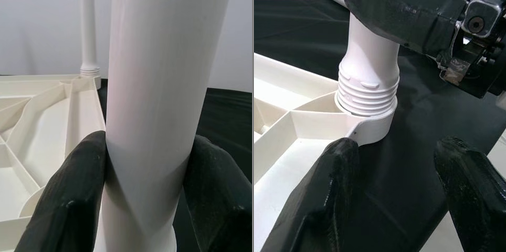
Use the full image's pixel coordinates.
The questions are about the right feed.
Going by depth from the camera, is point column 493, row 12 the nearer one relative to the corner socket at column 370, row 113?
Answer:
yes
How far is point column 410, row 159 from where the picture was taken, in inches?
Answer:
roughly 8.2 inches
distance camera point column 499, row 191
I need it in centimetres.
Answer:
roughly 6.1 centimetres
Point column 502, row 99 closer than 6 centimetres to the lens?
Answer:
no
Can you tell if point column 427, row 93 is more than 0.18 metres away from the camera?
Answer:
yes
